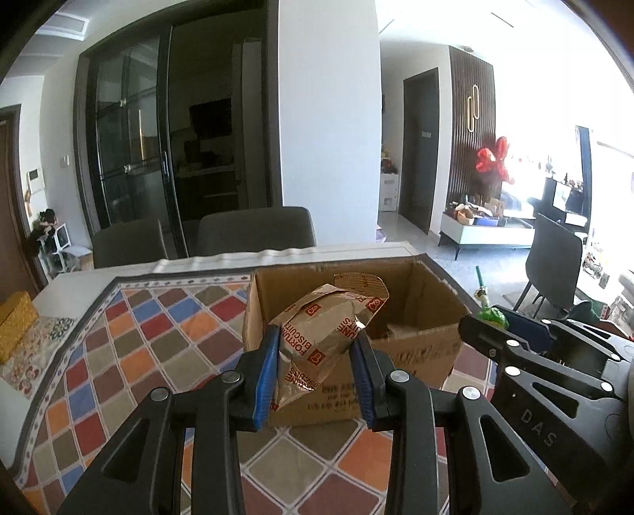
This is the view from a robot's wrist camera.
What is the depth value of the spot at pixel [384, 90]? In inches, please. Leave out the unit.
119.4
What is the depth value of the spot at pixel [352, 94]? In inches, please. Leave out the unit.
43.2
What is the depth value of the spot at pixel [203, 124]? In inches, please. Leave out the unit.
105.8
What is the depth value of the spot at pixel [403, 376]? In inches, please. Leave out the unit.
3.0
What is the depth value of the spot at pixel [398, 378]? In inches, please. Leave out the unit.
3.0
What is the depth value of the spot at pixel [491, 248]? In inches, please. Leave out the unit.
83.6
